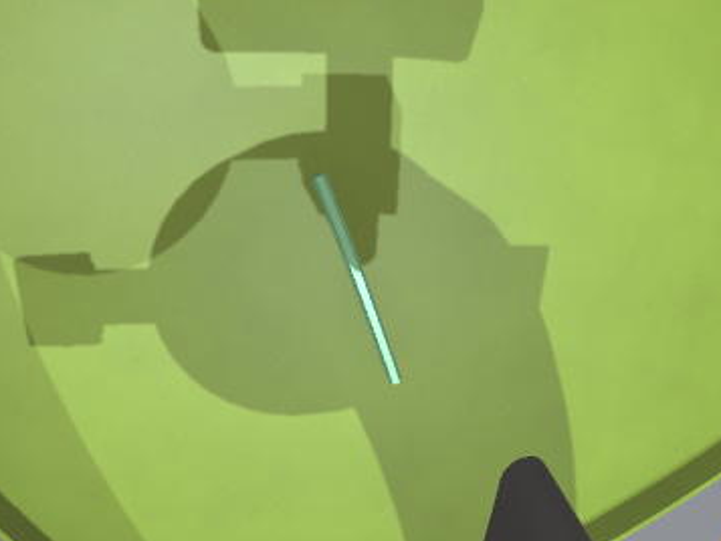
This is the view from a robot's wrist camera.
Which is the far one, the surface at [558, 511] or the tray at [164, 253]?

the tray at [164, 253]

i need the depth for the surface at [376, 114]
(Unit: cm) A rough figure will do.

around 14 cm

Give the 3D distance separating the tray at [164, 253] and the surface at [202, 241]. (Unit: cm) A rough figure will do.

around 1 cm

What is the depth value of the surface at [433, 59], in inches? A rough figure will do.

around 5 in

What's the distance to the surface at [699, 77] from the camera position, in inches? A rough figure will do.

around 6 in

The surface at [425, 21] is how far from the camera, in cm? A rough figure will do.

around 14 cm

